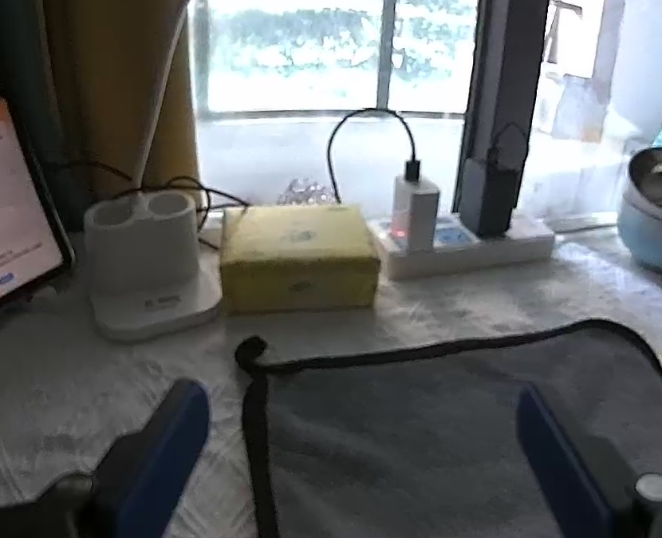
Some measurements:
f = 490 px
**Determine whether the white textured tablecloth at (60, 433) is positioned at a distance of less than 40 cm from the camera. If it isn't there, say 'n/a'.**
yes

**What's the depth of the grey towel at (427, 465) in this frame? If it isn't there, say 'n/a'.**
approximately 24.7 cm

**How far off is the power strip from whoever took this picture? If it isn't there, say 'n/a'.**
approximately 45.7 cm

**Find the distance between the yellow box and the camera. If it isn't there, say 'n/a'.**
approximately 36.0 cm

**Taking depth into account, what's the distance between the surface at (88, 500) and the surface at (281, 342)?**
approximately 27.9 cm

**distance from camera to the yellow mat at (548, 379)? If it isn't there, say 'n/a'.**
n/a

